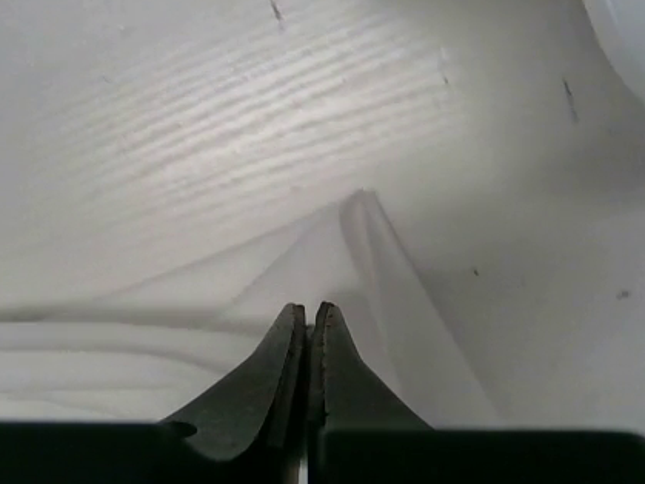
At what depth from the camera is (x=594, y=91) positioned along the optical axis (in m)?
0.195

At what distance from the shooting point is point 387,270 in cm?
20.9

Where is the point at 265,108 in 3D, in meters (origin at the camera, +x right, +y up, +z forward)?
(-0.019, 0.045, 0.206)

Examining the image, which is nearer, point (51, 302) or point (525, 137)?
point (525, 137)

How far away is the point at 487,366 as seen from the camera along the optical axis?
0.691ft

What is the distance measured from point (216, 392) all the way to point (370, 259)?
0.124m

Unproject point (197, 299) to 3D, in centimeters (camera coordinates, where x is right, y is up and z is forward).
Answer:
(-4.4, -2.1, 21.6)

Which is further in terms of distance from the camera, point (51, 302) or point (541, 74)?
point (51, 302)

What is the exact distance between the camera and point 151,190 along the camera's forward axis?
0.698 ft

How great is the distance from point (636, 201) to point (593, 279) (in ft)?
0.098

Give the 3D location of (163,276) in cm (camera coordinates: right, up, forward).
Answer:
(-5.6, -1.2, 21.6)

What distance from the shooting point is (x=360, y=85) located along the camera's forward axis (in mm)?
202

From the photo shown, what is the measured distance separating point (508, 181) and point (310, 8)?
0.287ft

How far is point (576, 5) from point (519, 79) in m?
0.029

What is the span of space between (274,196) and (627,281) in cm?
12.4

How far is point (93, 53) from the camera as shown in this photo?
0.208 meters

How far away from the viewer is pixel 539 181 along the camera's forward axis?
0.658ft

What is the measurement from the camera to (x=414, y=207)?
0.206m

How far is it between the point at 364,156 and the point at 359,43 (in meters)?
0.037

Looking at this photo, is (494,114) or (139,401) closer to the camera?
(494,114)

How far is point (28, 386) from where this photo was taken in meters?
0.226
